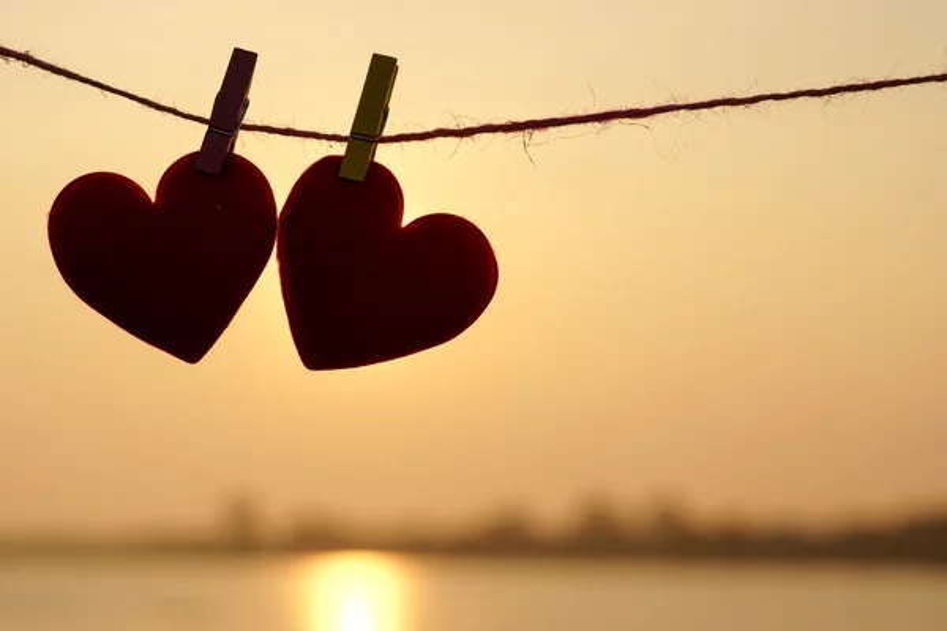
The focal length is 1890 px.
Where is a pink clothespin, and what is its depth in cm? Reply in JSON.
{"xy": [228, 112], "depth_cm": 51.9}
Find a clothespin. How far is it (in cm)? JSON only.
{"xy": [370, 117], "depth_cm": 51.4}
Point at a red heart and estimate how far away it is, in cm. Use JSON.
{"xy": [166, 250], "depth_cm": 52.2}
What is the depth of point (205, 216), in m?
0.52
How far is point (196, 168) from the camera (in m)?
0.52
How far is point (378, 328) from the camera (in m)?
0.53
